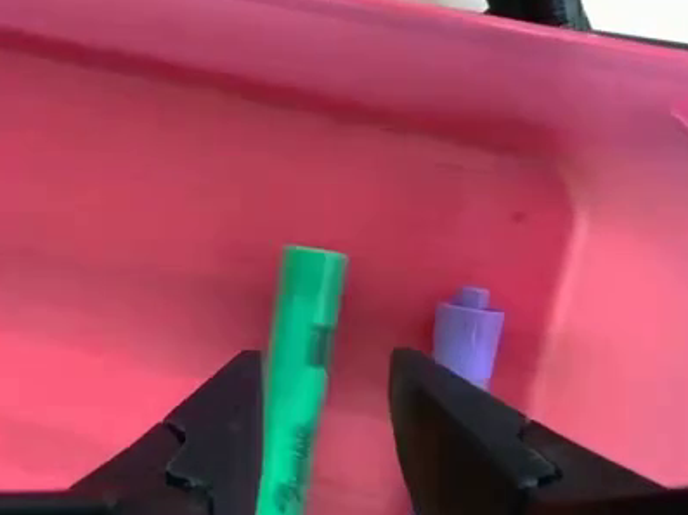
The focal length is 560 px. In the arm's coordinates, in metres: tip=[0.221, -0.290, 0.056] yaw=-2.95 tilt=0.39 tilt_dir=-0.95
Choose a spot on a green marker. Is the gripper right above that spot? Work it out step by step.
Green marker: pixel (302, 403)
Going straight down, the gripper lands at: (348, 333)
Gap right in the picture: about -0.012 m
Gap up in the picture: about -0.017 m
Picture right, in the arm's axes = (cos(yaw), sin(yaw)) = (cos(-2.95), sin(-2.95)) = (-0.982, -0.190)
Picture up, in the arm's axes = (-sin(yaw), cos(yaw)) = (0.190, -0.982)
Move = gap right * picture right + gap up * picture up = -0.012 * (-0.982, -0.190) + (-0.017) * (0.190, -0.982) = (0.009, 0.019) m
Target = tip + move = (0.221, -0.290) + (0.009, 0.019) = (0.230, -0.271) m
Length of the move = sqrt(0.009^2 + 0.019^2) = 0.021 m
Lined up (within 0.02 m)? 0.021 >= 0.02, so no
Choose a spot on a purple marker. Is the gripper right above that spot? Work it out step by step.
Purple marker: pixel (458, 347)
Going straight down, the gripper lands at: (348, 333)
Gap right in the picture: about 0.029 m
Gap up in the picture: about -0.002 m
Picture right, in the arm's axes = (cos(yaw), sin(yaw)) = (cos(-2.95), sin(-2.95)) = (-0.982, -0.190)
Picture up, in the arm's axes = (-sin(yaw), cos(yaw)) = (0.190, -0.982)
Move = gap right * picture right + gap up * picture up = 0.029 * (-0.982, -0.190) + (-0.002) * (0.190, -0.982) = (-0.029, -0.004) m
Target = tip + move = (0.221, -0.290) + (-0.029, -0.004) = (0.192, -0.294) m
Length of the move = sqrt((-0.029)^2 + (-0.004)^2) = 0.029 m
Lined up (within 0.02 m)? 0.029 >= 0.02, so no
